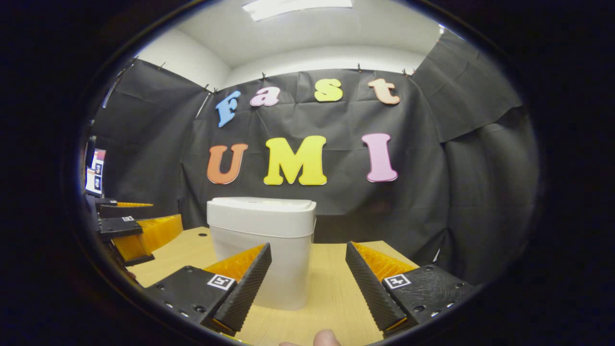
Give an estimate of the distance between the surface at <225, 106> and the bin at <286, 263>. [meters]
Approx. 1.317 m

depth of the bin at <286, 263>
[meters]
Approx. 0.209 m

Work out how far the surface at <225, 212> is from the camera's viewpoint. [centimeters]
Approx. 22.1 cm

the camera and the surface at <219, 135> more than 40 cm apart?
Yes

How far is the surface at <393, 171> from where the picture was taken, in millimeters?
Approx. 699 mm

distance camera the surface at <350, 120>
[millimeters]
Approx. 813 mm

